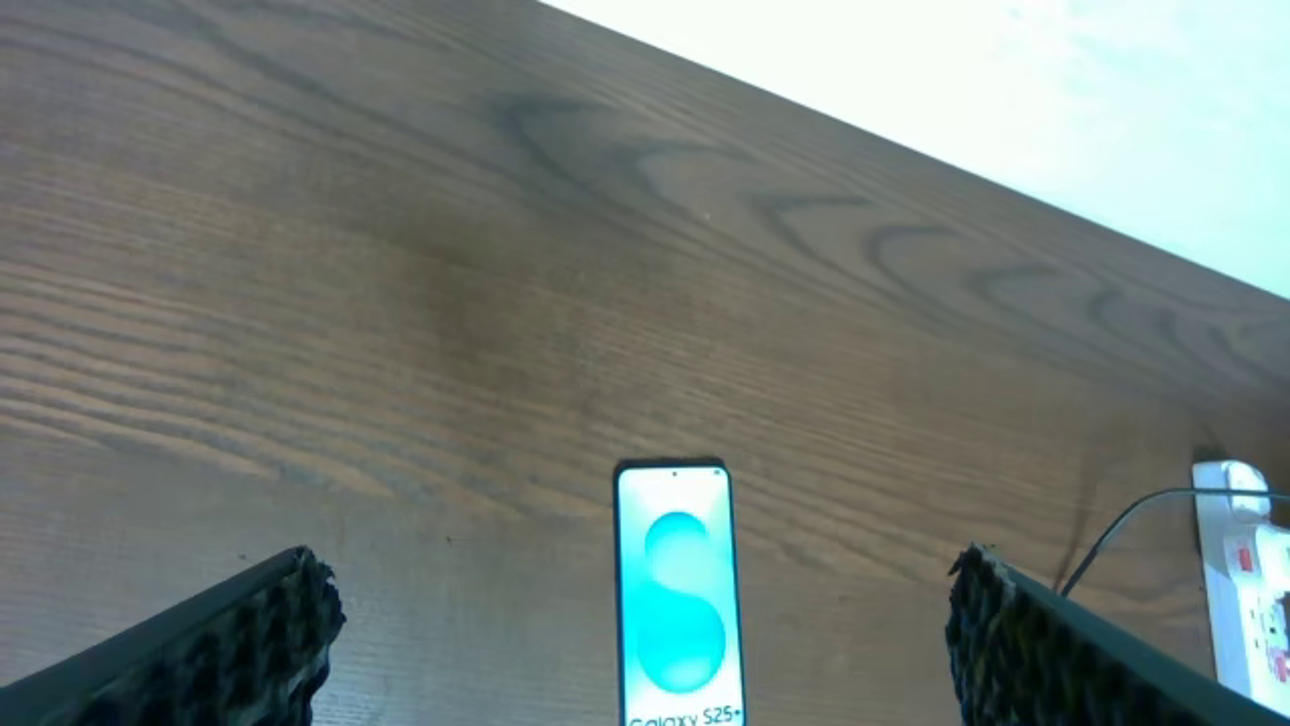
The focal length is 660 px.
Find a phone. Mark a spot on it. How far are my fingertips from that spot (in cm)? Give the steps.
Where the fingertips would meet: pixel (644, 595), depth ~ 9.5 cm
Phone: pixel (674, 495), depth ~ 39.7 cm
Forward = object depth - fingertip depth = 39.7 - 9.5 = 30.2 cm
Right of the fingertips ~ 1.5 cm
Down from the fingertips ~ 4.6 cm
Distance = sqrt(forward**2 + right**2 + down**2) = sqrt(30.2**2 + 1.5**2 + 4.6**2) = 30.6 cm
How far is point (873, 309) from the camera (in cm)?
49.6
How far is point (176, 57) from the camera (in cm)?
36.7
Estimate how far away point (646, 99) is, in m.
0.469
